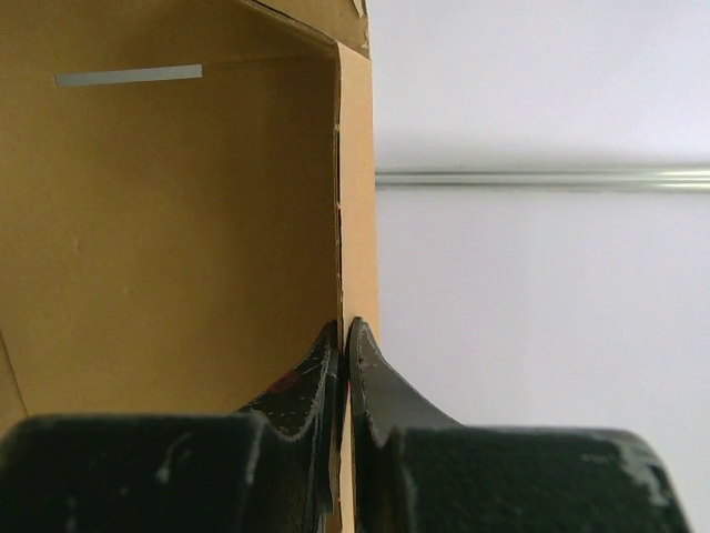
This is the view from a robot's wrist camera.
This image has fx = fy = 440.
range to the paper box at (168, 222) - 17.9 cm
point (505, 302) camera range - 66.3 cm
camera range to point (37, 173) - 17.8 cm
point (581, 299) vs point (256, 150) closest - point (256, 150)
